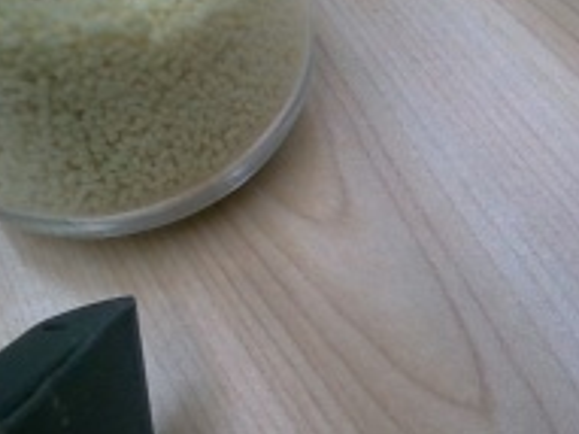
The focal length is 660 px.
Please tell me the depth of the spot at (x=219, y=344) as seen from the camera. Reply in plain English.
Maybe 12.4 cm.
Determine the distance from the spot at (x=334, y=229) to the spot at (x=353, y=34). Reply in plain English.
Approximately 5.6 cm.
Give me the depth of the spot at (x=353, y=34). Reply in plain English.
Roughly 16.5 cm from the viewpoint.
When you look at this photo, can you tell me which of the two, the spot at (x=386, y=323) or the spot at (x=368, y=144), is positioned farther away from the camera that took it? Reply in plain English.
The spot at (x=368, y=144) lies farther out.
